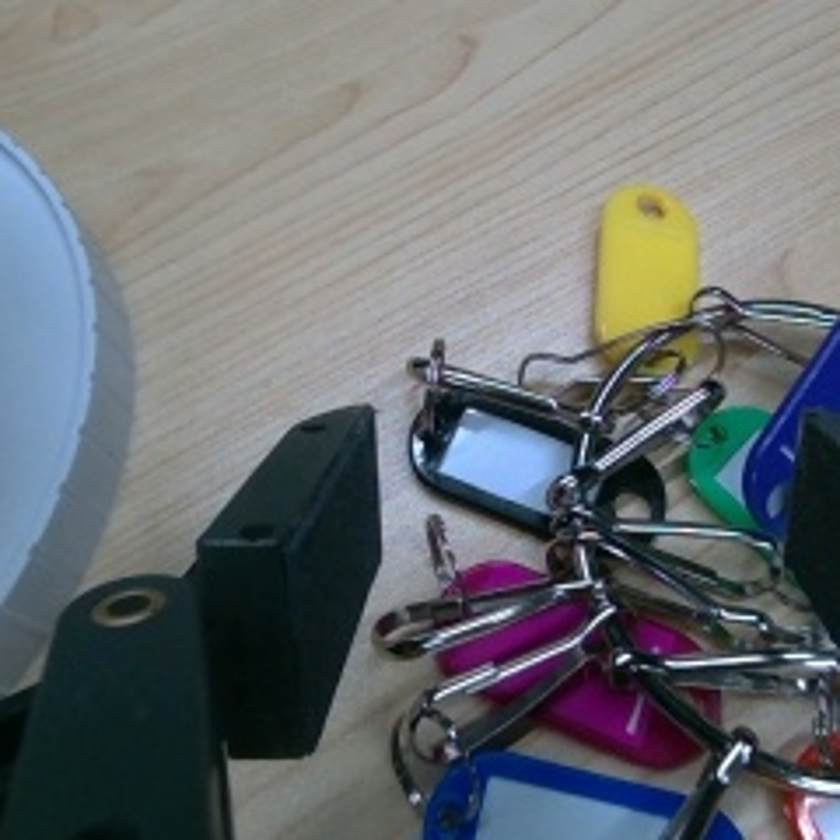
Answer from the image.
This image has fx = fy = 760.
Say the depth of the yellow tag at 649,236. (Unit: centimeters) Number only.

16.1

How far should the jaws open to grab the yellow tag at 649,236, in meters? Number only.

0.021

